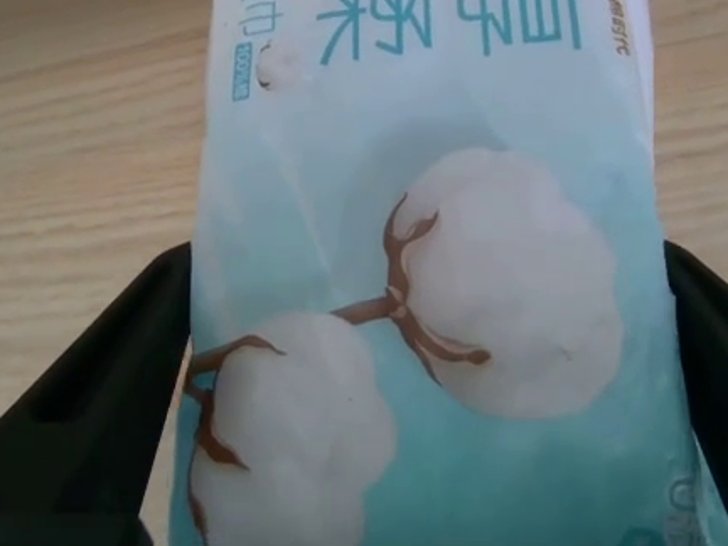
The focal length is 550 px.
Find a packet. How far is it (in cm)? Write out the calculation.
Location: (435, 406)
Endpoints: (194, 267), (664, 267)
Size in pixels = 664 - 194 = 470 px
True size: about 9.0 cm
Depth = focal length * true size / size in pixels = 550 * 9.0 / 470 = 10.5 cm
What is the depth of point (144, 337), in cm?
9.0
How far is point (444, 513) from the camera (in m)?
0.10
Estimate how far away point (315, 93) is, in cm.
11.5
